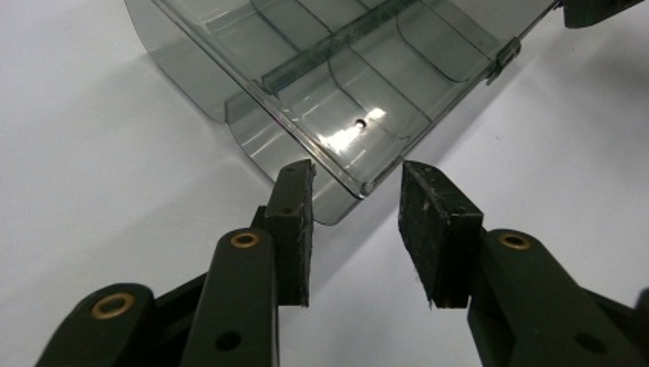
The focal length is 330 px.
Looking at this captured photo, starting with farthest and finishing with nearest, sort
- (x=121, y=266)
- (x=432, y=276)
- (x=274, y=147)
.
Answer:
1. (x=274, y=147)
2. (x=121, y=266)
3. (x=432, y=276)

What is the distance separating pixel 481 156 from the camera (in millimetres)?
178

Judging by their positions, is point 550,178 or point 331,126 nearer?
point 331,126

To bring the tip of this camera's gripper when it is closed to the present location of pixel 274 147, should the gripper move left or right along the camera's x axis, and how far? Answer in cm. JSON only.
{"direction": "left", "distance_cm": 3.2}

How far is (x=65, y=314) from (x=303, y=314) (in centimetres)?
8.0

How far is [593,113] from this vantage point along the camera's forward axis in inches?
8.44

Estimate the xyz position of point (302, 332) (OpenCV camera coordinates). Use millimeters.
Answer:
(-8, 56, 124)

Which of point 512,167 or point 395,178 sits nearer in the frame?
point 395,178

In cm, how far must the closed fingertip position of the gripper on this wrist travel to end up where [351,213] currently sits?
3.8

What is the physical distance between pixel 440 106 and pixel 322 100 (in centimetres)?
6.6

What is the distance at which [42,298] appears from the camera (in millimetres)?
109

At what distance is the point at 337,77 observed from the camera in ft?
0.556

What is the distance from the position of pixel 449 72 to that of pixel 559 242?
0.109 metres

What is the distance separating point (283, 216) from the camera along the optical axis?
0.073 metres

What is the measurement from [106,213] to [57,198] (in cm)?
1.8

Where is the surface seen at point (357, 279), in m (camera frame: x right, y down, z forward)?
(0.014, 0.039, 0.137)

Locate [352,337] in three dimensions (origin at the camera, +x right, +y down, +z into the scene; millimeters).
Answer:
(11, 59, 127)

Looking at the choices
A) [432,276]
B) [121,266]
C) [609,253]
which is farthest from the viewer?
[609,253]

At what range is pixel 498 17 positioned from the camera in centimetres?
20.3

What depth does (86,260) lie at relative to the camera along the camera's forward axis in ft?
0.381

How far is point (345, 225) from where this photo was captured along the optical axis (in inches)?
5.68

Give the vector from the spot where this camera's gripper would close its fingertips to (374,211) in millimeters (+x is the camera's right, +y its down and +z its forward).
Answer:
(13, 11, 39)

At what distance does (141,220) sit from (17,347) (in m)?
0.051

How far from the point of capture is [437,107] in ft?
0.590

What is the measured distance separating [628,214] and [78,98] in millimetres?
285

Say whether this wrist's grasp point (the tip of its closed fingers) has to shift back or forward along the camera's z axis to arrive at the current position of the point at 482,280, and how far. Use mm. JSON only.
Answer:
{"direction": "back", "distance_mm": 41}

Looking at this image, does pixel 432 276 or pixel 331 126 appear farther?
pixel 331 126
